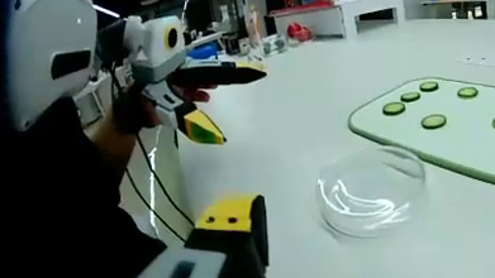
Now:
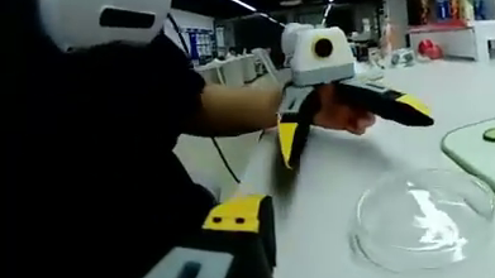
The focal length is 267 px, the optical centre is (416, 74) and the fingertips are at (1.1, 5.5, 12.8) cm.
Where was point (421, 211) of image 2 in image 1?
[367, 185]
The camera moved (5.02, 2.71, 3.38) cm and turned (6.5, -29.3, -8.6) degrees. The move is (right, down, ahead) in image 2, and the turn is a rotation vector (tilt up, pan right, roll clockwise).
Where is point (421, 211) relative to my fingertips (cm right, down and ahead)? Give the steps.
In image 1: (367, 185)
Lens distortion: too large to triangulate
Depth ~ 19.8 cm
Right of the camera ~ 0.4 cm
Down from the camera ~ 11.2 cm
Offset = (right, down, depth) - fingertips = (0.4, 11.2, 19.8) - (1.1, 5.5, 12.8) = (-0.7, 5.7, 7.0) cm
Would closing now pinch that exact spot? no
